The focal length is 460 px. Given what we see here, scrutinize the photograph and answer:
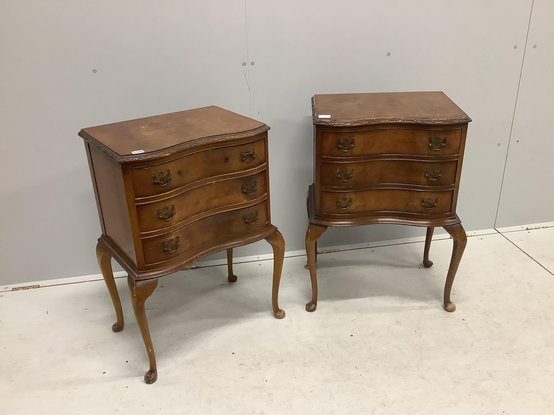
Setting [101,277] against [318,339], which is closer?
[318,339]

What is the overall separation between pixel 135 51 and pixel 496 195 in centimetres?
248

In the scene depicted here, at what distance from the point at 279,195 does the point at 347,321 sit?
2.90ft

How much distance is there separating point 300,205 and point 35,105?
1.58m

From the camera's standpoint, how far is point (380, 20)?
101 inches

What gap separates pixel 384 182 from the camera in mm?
2240

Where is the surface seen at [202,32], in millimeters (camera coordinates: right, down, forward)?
(-389, -922, 2422)

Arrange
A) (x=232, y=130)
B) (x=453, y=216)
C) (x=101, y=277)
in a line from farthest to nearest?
(x=101, y=277) → (x=453, y=216) → (x=232, y=130)

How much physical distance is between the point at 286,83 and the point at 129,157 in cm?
119

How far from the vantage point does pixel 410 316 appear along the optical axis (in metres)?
2.46

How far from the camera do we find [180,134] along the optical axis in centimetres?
192

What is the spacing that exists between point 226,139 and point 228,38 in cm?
83

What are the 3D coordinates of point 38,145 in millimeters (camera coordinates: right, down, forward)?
(-1285, -335, 2484)

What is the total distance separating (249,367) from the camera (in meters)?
2.15

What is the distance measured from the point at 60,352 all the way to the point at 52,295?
20.8 inches

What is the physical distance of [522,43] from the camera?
2746 millimetres

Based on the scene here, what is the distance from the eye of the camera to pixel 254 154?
203cm

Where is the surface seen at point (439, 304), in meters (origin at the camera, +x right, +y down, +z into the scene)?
(0.90, 0.54, 2.54)

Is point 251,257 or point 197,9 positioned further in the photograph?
point 251,257

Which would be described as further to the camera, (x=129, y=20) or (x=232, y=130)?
(x=129, y=20)

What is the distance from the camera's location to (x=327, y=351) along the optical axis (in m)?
2.23

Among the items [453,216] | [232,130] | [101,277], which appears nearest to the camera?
[232,130]

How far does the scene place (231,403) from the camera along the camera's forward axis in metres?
1.97
